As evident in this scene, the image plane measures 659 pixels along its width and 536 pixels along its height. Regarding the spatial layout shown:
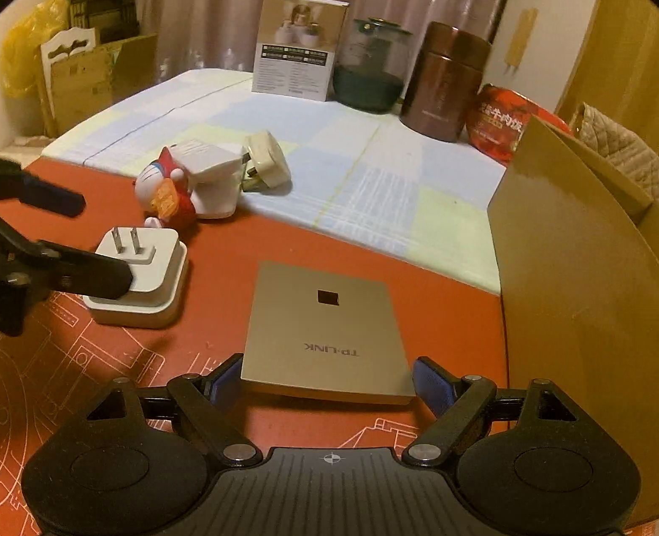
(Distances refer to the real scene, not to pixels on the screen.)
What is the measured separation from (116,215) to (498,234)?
35.1 cm

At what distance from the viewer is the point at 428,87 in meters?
0.420

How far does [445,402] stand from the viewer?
0.320ft

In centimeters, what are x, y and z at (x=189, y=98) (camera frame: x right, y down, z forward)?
(-22.9, -28.1, 43.1)

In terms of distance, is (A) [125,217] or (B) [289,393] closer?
(B) [289,393]

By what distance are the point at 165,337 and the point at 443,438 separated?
15.7cm

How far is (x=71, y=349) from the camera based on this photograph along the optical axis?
13.8 cm

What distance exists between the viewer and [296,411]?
14.8 cm

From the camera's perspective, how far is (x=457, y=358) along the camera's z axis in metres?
0.189

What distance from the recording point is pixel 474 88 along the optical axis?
40.5cm

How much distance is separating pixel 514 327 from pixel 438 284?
6.8 centimetres

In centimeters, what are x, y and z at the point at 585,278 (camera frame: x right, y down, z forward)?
(13.4, 0.3, 12.5)

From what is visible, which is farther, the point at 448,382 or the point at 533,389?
the point at 448,382

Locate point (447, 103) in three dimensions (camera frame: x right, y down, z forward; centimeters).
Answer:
(18.3, -25.9, 42.3)

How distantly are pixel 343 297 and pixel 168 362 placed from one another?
0.103 m

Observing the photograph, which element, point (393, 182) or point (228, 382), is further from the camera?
point (393, 182)

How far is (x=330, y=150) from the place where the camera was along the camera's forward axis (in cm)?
35.5

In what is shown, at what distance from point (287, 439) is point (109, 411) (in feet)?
0.305

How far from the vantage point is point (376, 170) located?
1.114 ft

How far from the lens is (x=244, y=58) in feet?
4.135

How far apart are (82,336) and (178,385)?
12.0 cm

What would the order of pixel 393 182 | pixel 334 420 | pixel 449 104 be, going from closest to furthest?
pixel 334 420
pixel 393 182
pixel 449 104

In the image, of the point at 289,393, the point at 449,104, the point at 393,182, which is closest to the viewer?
the point at 289,393
